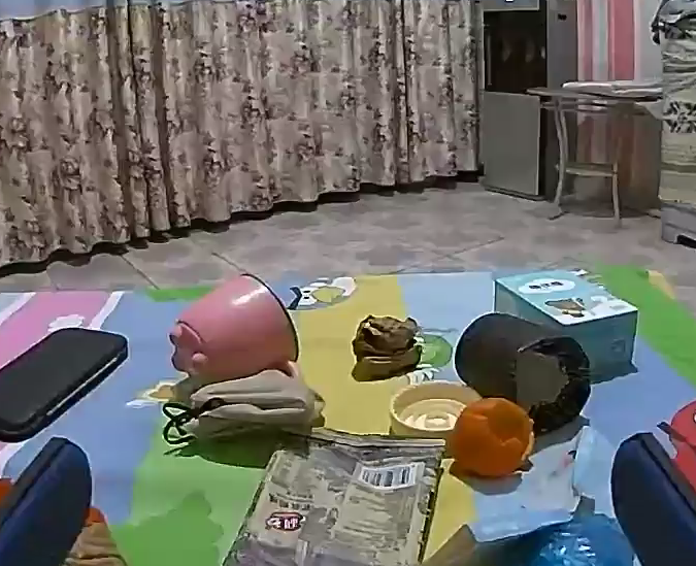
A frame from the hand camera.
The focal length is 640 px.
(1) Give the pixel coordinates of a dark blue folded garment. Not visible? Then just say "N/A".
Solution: N/A
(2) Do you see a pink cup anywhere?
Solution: Yes
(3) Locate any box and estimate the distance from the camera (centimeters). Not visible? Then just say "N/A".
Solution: 564,310, 45.4 centimetres
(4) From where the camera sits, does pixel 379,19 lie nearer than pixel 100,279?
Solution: No
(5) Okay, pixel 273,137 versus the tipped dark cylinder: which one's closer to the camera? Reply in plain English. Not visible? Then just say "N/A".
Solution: The tipped dark cylinder is closer.
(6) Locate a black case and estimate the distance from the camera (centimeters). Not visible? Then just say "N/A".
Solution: 38,383, 44.2 centimetres
